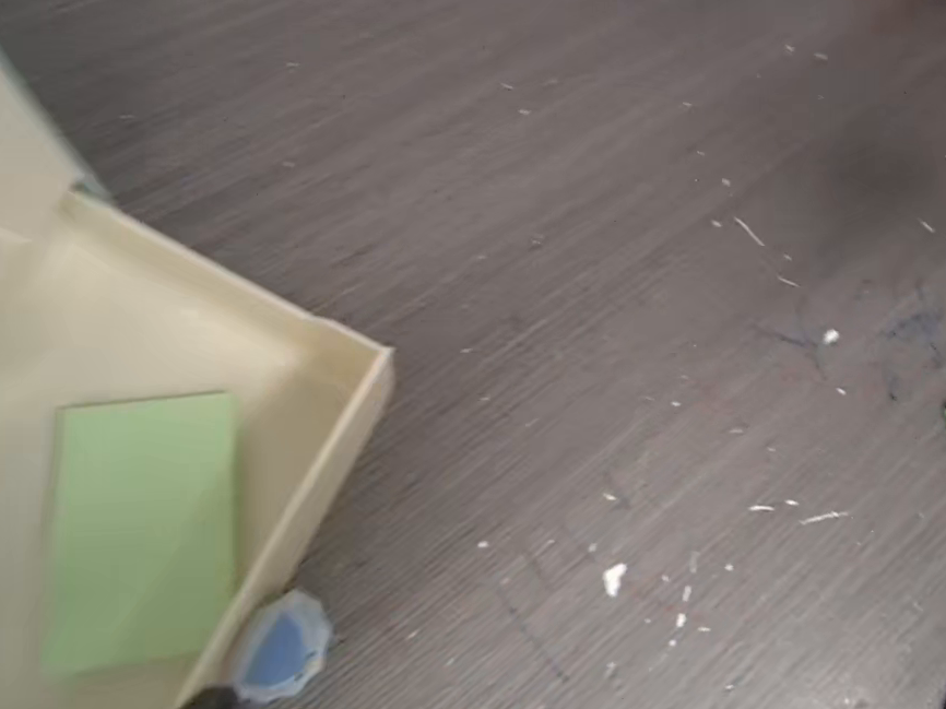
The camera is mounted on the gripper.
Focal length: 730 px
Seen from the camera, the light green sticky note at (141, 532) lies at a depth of 23.8 cm.
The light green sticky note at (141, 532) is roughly 5.9 cm across.
